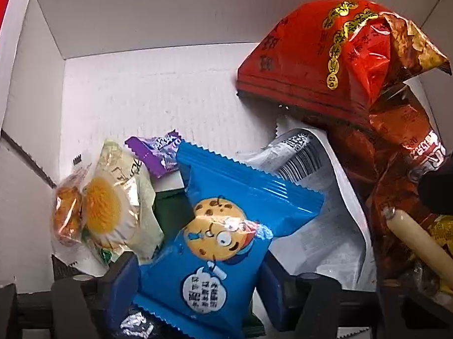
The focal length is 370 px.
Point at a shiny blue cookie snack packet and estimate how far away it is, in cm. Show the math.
Position in the image: (199, 285)
Opposite edges: (188, 335), (253, 168)
Span in pixels = √((253 - 188)² + (335 - 168)²) = 179 px
Actual span ≈ 7.3 cm
Distance from the camera = focal length · actual span / span in pixels = 370 · 7.3 / 179 = 15.1 cm
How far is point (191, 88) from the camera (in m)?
0.24
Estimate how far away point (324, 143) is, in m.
0.18
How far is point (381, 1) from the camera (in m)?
0.21
